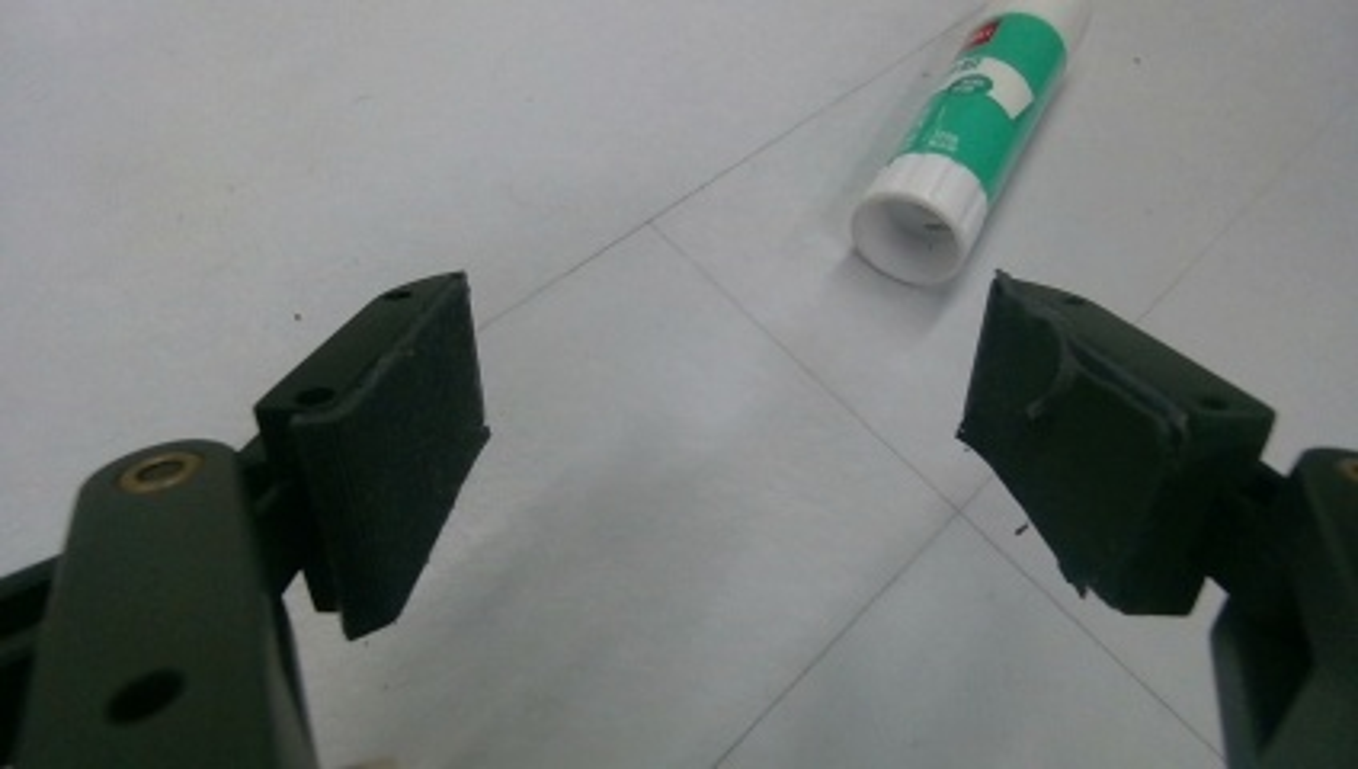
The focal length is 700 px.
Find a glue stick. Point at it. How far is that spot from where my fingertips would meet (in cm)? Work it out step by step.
Where the fingertips would meet: at (710, 354), depth ≈ 10.8 cm
Glue stick: at (959, 145), depth ≈ 14.5 cm
Ahead = object depth − fingertip depth = 14.5 − 10.8 = 3.7 cm
Right of the fingertips ≈ 5.4 cm
Down from the fingertips ≈ -4.5 cm
Distance = √(ahead² + right² + down²) = √(3.7² + 5.4² + (-4.5)²) = 7.9 cm
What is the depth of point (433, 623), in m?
0.121
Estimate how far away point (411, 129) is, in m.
0.176
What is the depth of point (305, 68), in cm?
18.4
